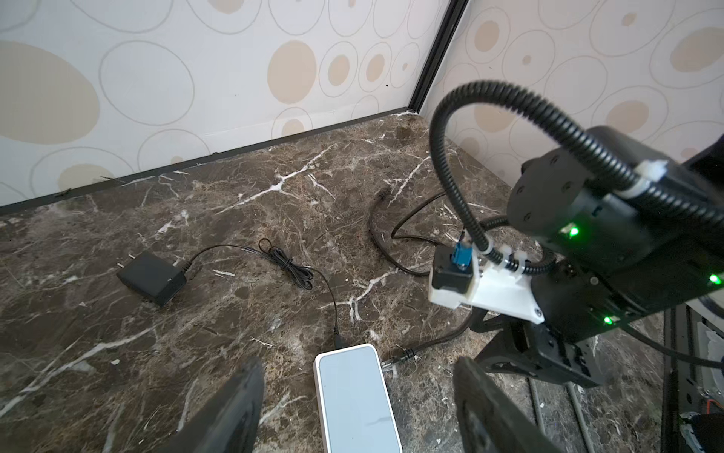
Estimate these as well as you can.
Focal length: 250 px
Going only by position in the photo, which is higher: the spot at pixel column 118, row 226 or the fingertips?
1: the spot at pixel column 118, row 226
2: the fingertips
1
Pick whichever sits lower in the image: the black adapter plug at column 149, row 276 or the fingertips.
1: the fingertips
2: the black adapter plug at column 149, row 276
1
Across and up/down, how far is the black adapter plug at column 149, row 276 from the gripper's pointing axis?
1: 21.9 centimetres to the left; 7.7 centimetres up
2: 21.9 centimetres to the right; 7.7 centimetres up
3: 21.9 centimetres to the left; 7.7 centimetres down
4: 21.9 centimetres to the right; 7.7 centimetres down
3
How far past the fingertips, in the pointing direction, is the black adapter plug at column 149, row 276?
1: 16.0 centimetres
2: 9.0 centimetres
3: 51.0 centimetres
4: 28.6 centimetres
1
